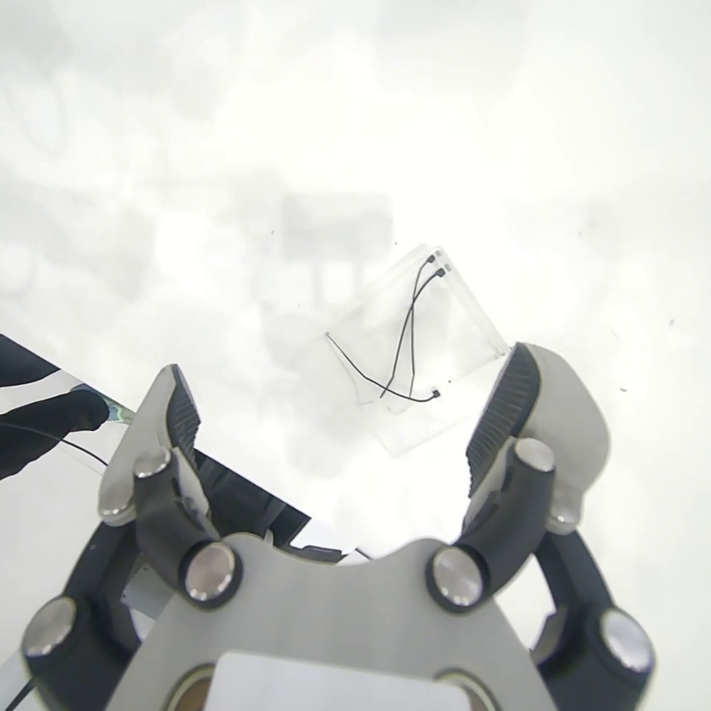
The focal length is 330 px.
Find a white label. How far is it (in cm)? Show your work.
Pixel: (265, 703)
Edge pixels: (207, 702), (469, 702)
Apparent size = 469 - 207 = 262 px
Real size ≈ 3.7 cm
Distance = focal length · real size / apparent size = 330 · 3.7 / 262 = 4.7 cm
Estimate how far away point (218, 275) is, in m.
0.223
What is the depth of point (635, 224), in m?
0.176
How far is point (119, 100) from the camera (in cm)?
19.6
